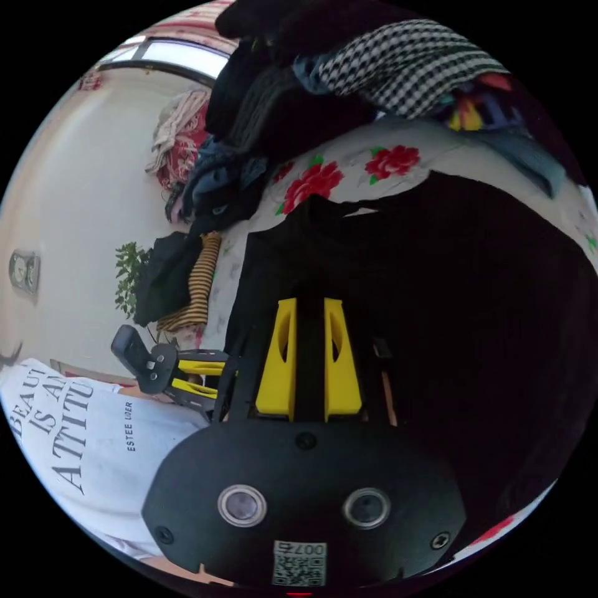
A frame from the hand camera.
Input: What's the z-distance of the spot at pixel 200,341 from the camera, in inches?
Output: 22.6 inches
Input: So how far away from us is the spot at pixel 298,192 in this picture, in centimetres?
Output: 35.4 centimetres
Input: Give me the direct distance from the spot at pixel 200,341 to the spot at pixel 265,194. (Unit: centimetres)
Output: 54.7 centimetres
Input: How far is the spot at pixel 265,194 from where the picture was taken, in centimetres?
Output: 47.8 centimetres
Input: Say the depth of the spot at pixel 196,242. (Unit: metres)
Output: 0.584 metres
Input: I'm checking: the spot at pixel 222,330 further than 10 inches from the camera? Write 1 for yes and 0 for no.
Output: 1
